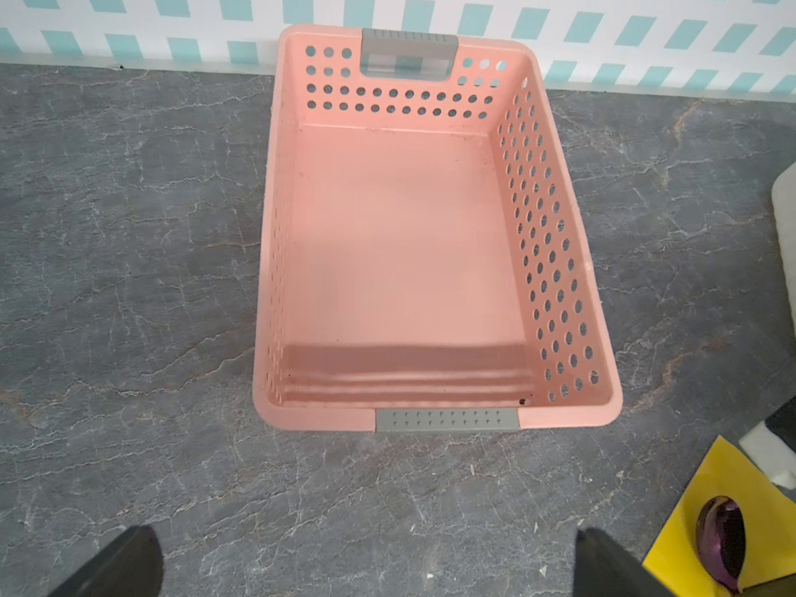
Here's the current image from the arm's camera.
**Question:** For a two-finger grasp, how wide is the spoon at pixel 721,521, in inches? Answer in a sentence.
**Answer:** The width across the spoon at pixel 721,521 works out to 1.3 in.

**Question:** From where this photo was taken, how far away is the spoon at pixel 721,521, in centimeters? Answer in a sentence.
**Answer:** In this image, the depth of the spoon at pixel 721,521 is roughly 28.9 cm.

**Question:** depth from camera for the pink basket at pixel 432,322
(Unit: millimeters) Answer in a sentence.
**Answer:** Seen from the camera, the pink basket at pixel 432,322 lies at a depth of 338 mm.

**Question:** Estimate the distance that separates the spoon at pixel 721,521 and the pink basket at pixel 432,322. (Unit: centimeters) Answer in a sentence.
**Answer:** The distance separating the spoon at pixel 721,521 and the pink basket at pixel 432,322 is roughly 23.4 cm.

